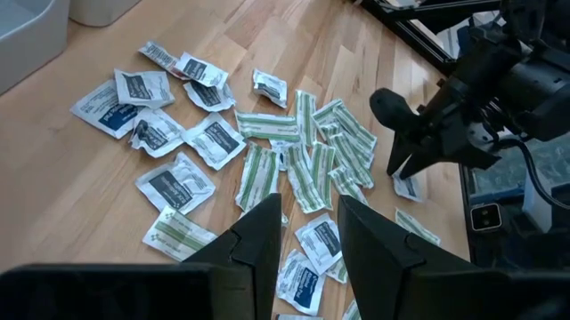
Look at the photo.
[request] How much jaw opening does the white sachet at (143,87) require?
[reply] It's about 5.0 centimetres across.
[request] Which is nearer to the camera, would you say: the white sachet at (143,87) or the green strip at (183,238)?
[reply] The green strip is nearer.
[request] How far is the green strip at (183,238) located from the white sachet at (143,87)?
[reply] Just about 15.7 centimetres.
